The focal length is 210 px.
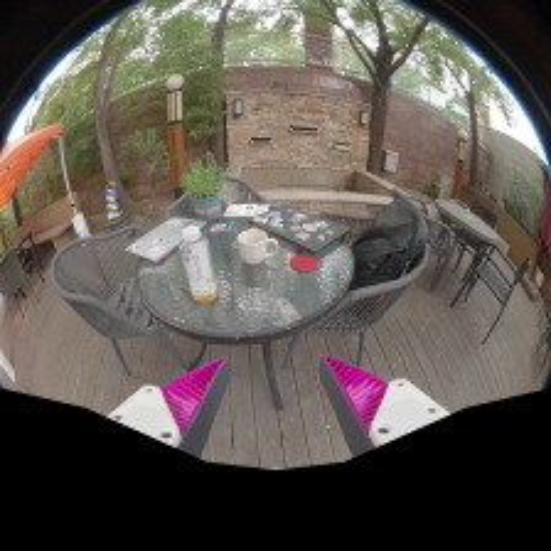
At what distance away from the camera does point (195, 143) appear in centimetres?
280.3

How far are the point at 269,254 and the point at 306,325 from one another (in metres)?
0.297

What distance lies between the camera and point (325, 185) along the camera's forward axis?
3636 mm

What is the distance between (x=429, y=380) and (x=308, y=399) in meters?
0.820

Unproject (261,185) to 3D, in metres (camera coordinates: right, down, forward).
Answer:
(-0.261, -1.549, 3.537)

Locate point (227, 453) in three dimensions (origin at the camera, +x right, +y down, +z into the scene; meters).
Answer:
(-0.244, 0.887, 0.749)

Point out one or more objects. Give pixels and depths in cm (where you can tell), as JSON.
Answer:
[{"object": "taller clear container", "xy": [202, 266]}, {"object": "pale upright vessel", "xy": [254, 247], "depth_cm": 62.7}, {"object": "round glass-topped patio table", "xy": [247, 296]}, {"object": "brick outdoor fireplace", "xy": [296, 124], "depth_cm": 290.6}]

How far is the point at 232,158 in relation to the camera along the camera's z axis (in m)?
3.198

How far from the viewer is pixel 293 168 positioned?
3398mm

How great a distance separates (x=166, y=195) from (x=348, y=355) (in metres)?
3.442

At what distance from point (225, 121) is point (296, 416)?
3814mm

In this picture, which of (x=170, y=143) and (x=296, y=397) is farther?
(x=170, y=143)

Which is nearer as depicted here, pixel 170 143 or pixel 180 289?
pixel 180 289

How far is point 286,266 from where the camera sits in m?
0.681

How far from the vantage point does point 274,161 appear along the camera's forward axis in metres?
3.307

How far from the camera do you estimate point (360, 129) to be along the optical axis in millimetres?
2964

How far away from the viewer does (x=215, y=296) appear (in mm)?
565
